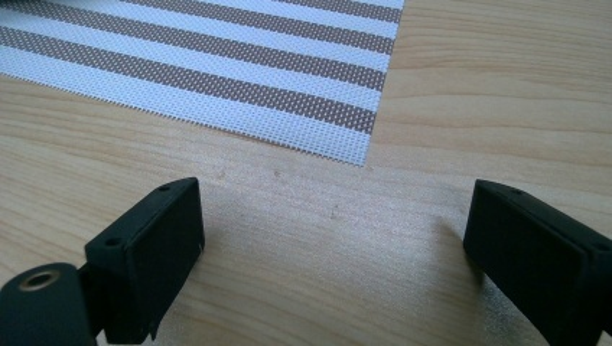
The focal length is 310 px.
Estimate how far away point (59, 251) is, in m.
0.102
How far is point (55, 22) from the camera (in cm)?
15.3
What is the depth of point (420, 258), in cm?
10.0
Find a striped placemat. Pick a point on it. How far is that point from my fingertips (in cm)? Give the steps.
Where the fingertips would meet: pixel (330, 191), depth ≈ 11.2 cm
Striped placemat: pixel (261, 68), depth ≈ 13.8 cm
Forward = object depth − fingertip depth = 13.8 − 11.2 = 2.6 cm
Right of the fingertips ≈ -2.8 cm
Down from the fingertips ≈ -5.2 cm
Distance = √(forward² + right² + down²) = √(2.6² + (-2.8)² + (-5.2)²) = 6.5 cm
